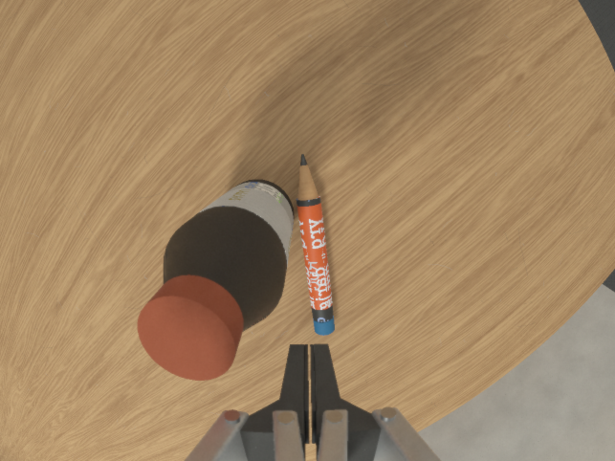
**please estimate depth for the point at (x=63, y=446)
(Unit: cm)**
33.6cm

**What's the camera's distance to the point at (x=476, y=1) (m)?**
0.165m

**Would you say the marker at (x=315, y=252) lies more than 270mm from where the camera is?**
no

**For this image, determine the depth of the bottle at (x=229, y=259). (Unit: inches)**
3.8in

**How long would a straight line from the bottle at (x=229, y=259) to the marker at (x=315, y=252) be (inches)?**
4.4in

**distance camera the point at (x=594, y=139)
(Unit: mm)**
193mm

